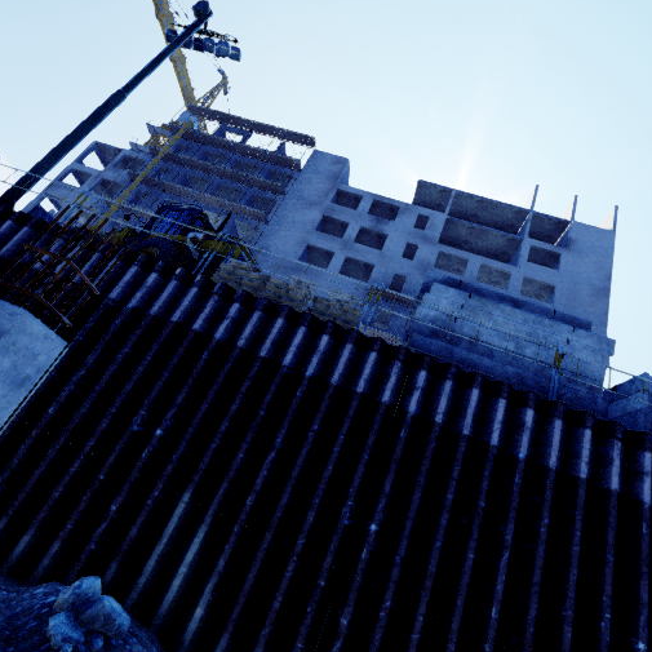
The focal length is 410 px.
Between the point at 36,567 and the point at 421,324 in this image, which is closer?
the point at 36,567

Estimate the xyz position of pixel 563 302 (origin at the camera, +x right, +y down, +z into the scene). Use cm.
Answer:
(2113, -211, 3660)

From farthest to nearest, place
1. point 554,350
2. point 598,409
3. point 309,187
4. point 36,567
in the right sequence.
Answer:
1. point 309,187
2. point 554,350
3. point 598,409
4. point 36,567

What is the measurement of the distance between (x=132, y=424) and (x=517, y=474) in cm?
672

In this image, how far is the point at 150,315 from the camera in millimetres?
8455

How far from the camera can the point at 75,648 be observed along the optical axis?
183 inches

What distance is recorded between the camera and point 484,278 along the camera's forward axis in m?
41.0

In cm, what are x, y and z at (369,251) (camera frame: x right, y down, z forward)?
(422, -721, 3944)

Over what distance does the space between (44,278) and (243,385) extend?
5281 millimetres

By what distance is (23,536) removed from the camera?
6.53 m

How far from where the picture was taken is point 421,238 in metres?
40.2

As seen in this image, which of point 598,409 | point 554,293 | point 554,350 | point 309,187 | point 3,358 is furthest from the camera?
point 309,187

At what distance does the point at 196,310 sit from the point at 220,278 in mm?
1781

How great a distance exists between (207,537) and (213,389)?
2.46 m

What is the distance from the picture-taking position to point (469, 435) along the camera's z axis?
730 centimetres

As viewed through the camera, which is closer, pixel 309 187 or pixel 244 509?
pixel 244 509

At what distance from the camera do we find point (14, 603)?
5374mm

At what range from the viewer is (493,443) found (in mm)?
7200

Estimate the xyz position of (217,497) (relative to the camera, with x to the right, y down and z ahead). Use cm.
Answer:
(-177, 280, 680)

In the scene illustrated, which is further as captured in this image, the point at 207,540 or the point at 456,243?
the point at 456,243

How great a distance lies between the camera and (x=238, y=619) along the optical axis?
19.8ft

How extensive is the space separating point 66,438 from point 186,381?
7.21ft

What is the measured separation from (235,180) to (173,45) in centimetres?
2948
